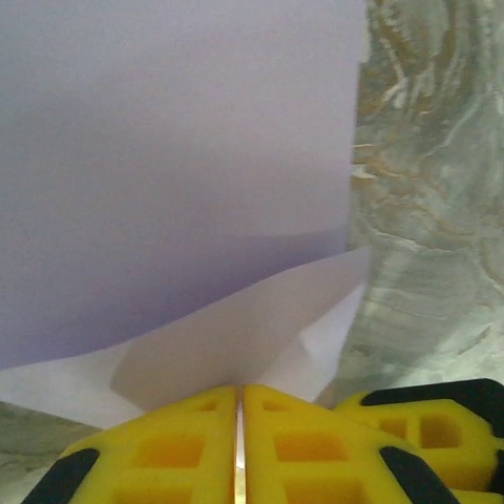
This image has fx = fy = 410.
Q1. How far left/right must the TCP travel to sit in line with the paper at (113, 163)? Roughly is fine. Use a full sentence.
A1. In the left-right direction, the paper at (113, 163) is displaced from the claw by 2 centimetres left.

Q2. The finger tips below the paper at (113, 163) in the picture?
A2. Yes.

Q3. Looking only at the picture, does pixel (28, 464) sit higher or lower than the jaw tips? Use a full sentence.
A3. Pixel (28, 464) is lower in the picture.

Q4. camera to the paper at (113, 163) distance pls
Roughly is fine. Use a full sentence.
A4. From where the picture was taken, the paper at (113, 163) is about 7 centimetres away.

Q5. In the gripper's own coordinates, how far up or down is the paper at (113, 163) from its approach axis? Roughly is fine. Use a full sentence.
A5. In the tool frame, the up-or-down offset from the tool line to the paper at (113, 163) is 5 centimetres up.

